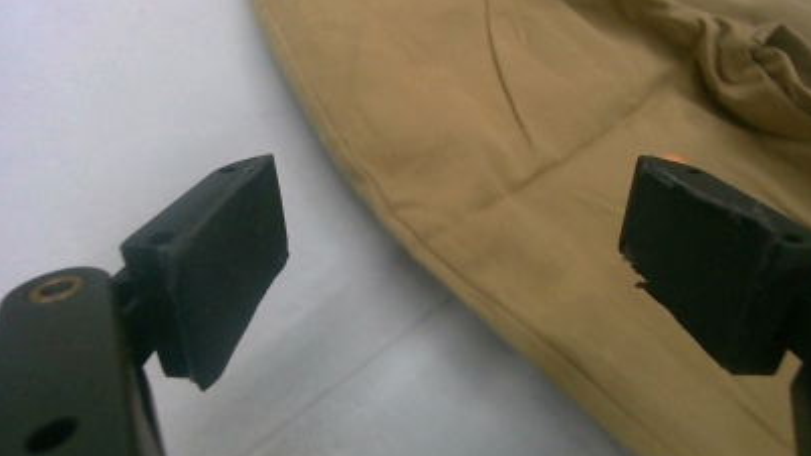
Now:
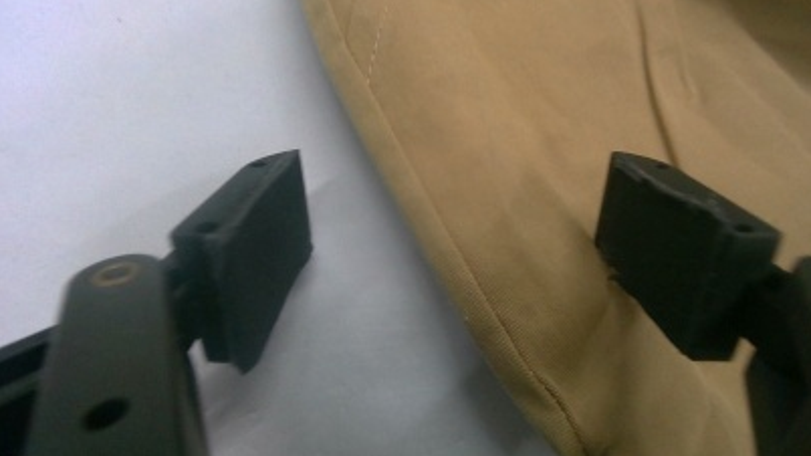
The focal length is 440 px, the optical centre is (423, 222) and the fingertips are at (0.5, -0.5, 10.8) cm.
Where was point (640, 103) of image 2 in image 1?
[482, 45]
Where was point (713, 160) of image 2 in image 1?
[530, 76]
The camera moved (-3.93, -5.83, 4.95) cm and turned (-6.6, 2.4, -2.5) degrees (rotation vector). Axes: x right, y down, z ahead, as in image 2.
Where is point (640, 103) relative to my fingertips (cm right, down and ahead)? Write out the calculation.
Match in image 1: (482, 45)
Lens distortion: small
With the camera's turn undone = (482, 45) rotated by (6.6, -2.4, 2.5) degrees = (475, -13)
Disparity in x = 475 - 640 = -165 px
Pixels from centre = 475 - 423 = 52 px
Depth = (focal length × move right - pixels from centre × move ahead) / disparity = (440 × (-3.93) - 52 × 4.95) / (-165) = (-1729.2 - 257.4) / (-165) = -1986.6 / (-165) = 12.0 cm
Right of the camera = (x - centre x) × depth / focal length = (640 - 423) × 12.0 / 440 = 5.9 cm
Down from the camera = (y - centre y) × depth / focal length = (103 - 222) × 12.0 / 440 = -3.2 cm
From the fingertips = (right, down, depth) - fingertips = (5.9, -3.2, 12.0) - (0.5, -0.5, 10.8) = (5.4, -2.7, 1.2) cm
Would closing now pinch that exact spot? no
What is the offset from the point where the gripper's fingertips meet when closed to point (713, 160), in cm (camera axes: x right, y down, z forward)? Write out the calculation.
Match in image 1: (530, 76)
Lens distortion: small
With the camera's turn undone = (530, 76) rotated by (6.6, -2.4, 2.5) degrees = (523, 24)
Disparity in x = 523 - 713 = -190 px
Pixels from centre = 523 - 423 = 100 px
Depth = (focal length × move right - pixels from centre × move ahead) / disparity = (440 × (-3.93) - 100 × 4.95) / (-190) = (-1729.2 - 495) / (-190) = -2224.2 / (-190) = 11.7 cm
Right of the camera = (x - centre x) × depth / focal length = (713 - 423) × 11.7 / 440 = 7.7 cm
Down from the camera = (y - centre y) × depth / focal length = (160 - 222) × 11.7 / 440 = -1.6 cm
From the fingertips = (right, down, depth) - fingertips = (7.7, -1.6, 11.7) - (0.5, -0.5, 10.8) = (7.2, -1.1, 0.9) cm
Would closing now pinch that exact spot? no
